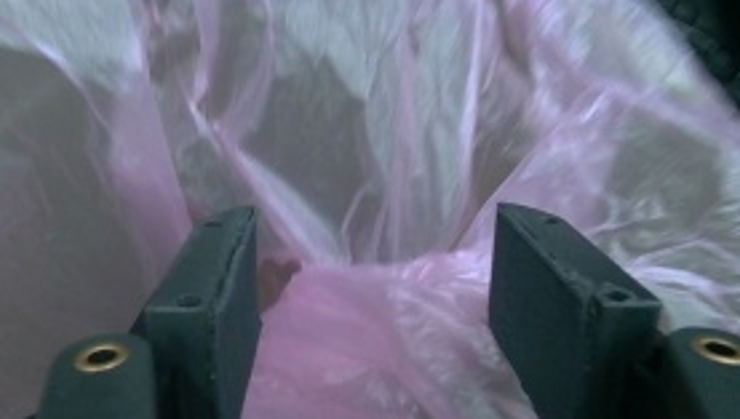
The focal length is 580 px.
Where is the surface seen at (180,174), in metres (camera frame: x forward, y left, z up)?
(0.155, 0.052, 0.009)

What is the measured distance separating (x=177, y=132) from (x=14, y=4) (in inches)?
1.87

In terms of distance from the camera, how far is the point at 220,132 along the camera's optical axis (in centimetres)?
15.7

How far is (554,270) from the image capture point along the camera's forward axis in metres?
0.084

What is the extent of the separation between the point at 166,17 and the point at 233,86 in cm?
2.5

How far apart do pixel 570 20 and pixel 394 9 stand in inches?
2.01

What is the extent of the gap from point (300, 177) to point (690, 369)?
0.113 meters

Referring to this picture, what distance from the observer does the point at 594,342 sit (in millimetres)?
74

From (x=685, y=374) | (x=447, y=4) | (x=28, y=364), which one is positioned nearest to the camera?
(x=685, y=374)

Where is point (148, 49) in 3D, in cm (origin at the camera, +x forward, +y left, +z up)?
(14.6, 5.7, 4.1)

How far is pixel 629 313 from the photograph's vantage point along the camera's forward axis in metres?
0.073

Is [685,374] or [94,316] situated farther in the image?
[94,316]

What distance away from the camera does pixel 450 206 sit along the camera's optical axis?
16.9cm

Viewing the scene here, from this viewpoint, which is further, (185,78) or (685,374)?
(185,78)

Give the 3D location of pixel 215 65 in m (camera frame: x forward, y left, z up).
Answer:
(0.156, 0.042, 0.039)

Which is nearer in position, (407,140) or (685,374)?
(685,374)

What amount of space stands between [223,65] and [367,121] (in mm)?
42

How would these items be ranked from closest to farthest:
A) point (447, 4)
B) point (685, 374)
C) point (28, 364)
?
point (685, 374)
point (28, 364)
point (447, 4)

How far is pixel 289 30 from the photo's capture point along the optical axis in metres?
0.155

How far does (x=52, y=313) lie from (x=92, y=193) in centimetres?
3.4

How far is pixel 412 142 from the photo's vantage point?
16.4cm

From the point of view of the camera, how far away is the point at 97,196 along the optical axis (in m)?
0.148

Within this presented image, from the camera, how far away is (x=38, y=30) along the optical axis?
12.8 cm
